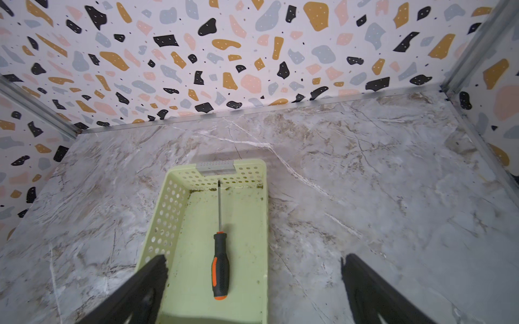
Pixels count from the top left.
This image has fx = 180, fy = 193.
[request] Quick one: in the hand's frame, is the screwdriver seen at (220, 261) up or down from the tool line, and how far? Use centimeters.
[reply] 20.0 down
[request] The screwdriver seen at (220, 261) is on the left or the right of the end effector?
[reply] left
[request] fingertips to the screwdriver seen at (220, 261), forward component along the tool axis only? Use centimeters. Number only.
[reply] 14.6
